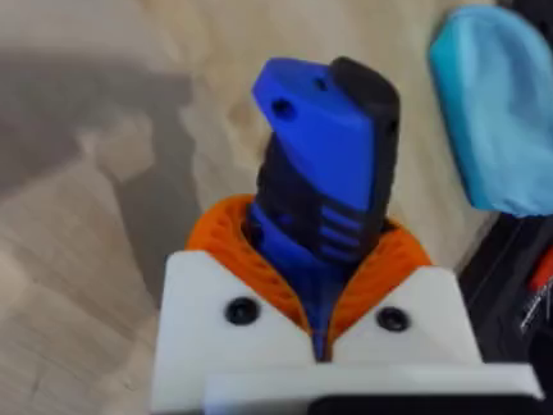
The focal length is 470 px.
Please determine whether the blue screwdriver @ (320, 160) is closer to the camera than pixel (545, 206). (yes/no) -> yes
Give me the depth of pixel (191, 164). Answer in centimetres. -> 28.4
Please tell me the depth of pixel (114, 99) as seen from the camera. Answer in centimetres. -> 24.9
